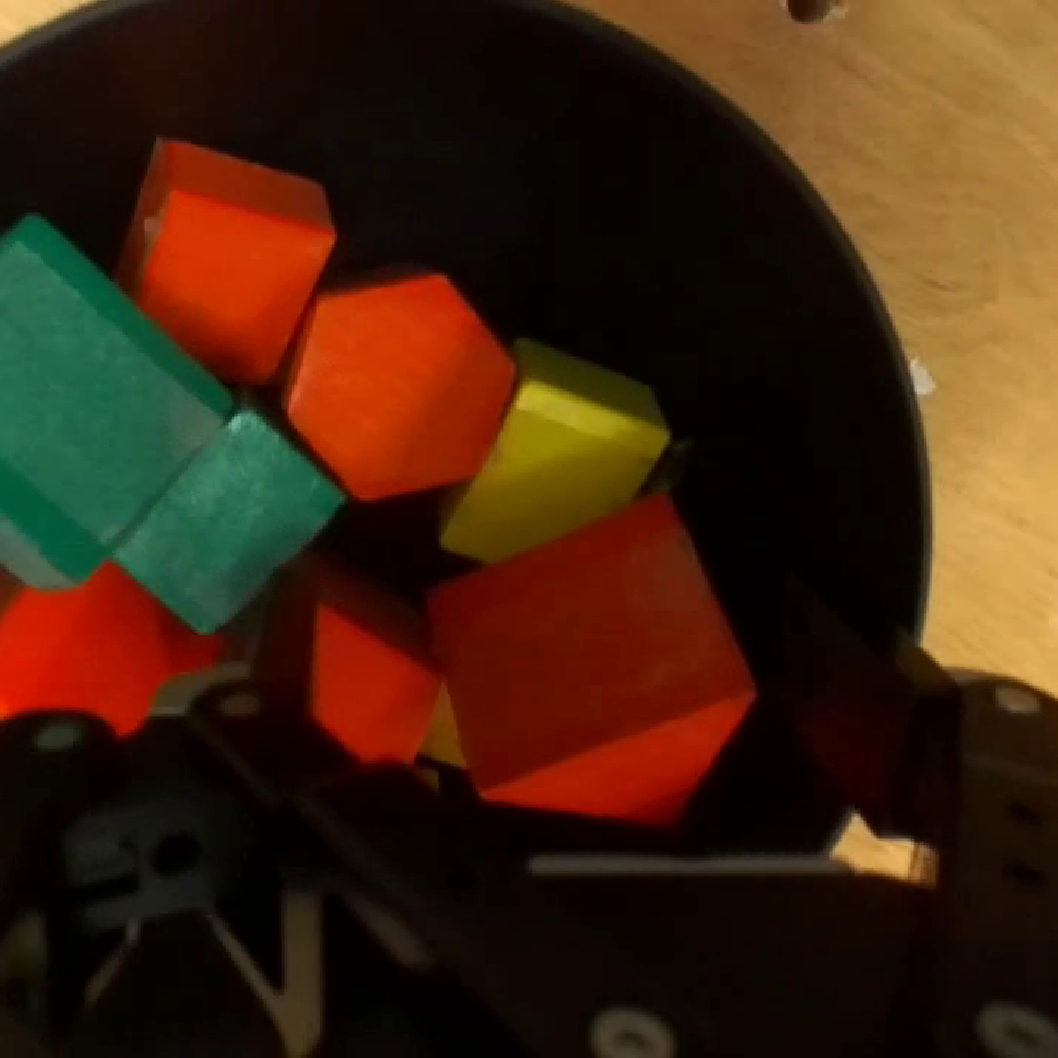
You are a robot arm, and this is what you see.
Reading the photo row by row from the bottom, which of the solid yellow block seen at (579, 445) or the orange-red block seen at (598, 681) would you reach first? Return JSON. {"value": "the orange-red block"}
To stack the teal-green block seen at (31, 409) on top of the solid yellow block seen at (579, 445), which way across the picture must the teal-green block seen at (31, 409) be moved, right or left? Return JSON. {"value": "right"}
